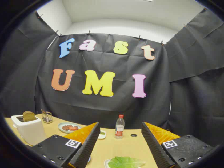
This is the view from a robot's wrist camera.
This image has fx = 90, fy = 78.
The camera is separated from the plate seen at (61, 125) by 0.577 meters.
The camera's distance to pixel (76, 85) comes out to 0.955 meters.
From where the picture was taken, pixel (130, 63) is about 1.035 meters away.
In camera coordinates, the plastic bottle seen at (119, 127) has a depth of 0.525 meters.
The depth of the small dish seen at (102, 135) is 0.528 meters.
